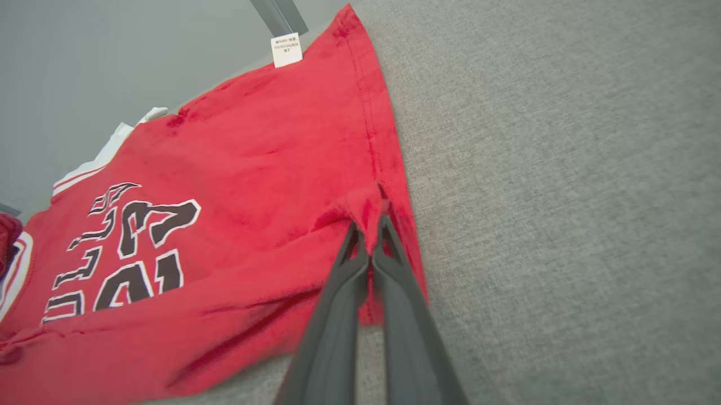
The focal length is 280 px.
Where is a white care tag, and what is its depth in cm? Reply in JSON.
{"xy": [286, 43], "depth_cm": 24.9}
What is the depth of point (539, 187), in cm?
11.5
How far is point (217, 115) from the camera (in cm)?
23.9
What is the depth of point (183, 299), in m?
0.136
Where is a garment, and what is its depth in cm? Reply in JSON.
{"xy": [178, 249], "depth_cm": 16.0}
